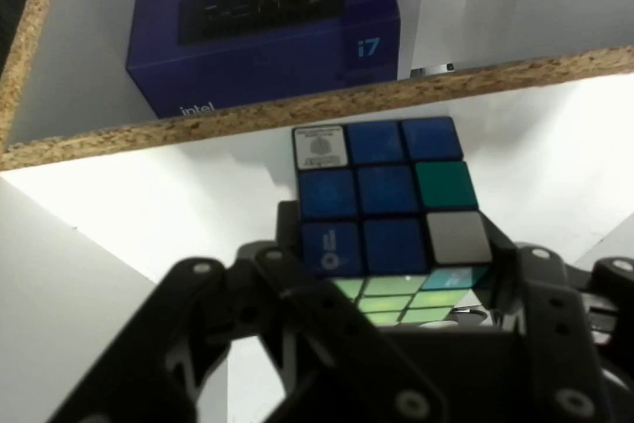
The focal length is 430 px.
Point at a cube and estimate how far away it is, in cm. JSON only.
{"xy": [388, 190], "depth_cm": 14.5}
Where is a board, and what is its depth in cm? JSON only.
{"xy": [159, 200], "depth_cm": 19.2}
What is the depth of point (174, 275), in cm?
11.0
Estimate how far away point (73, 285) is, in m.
0.20
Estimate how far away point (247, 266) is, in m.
0.12
